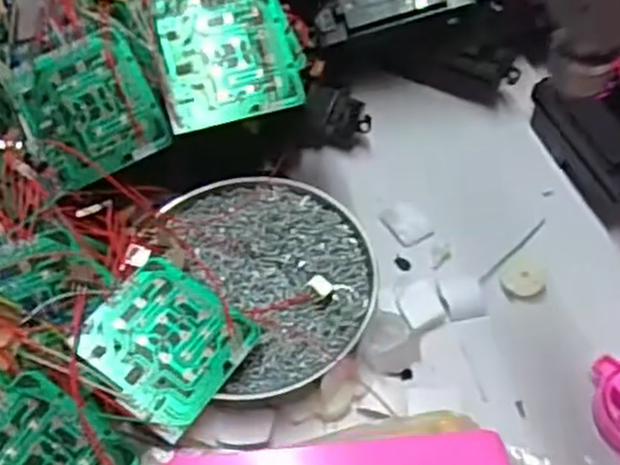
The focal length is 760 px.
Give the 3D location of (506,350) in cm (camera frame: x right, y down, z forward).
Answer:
(10.2, 6.2, 40.0)

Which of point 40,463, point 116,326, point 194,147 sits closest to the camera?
point 40,463

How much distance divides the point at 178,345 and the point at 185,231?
0.079 meters

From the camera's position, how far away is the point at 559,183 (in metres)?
0.457

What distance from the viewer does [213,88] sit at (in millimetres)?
414

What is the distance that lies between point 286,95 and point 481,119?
0.147 metres

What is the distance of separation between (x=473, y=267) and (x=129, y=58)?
0.732 ft

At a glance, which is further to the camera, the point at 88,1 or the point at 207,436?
the point at 88,1

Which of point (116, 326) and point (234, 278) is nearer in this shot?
point (116, 326)

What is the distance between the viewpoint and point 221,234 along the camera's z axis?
426mm

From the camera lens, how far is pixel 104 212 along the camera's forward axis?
1.346ft

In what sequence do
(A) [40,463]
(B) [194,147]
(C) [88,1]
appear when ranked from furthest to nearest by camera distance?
(B) [194,147] > (C) [88,1] > (A) [40,463]

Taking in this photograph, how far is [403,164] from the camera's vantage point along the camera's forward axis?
477 millimetres

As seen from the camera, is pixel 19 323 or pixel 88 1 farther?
pixel 88 1

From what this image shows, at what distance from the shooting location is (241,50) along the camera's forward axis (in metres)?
0.418

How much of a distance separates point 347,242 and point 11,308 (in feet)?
0.582

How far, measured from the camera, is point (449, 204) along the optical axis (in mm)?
454

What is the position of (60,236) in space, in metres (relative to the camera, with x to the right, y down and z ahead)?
(-0.126, 0.002, 0.375)

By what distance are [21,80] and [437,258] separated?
249 millimetres

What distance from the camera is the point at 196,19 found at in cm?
42.1

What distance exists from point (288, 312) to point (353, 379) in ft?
0.168

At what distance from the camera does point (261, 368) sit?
1.263 feet

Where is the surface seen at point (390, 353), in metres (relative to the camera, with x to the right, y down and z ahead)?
(0.041, 0.063, 0.392)
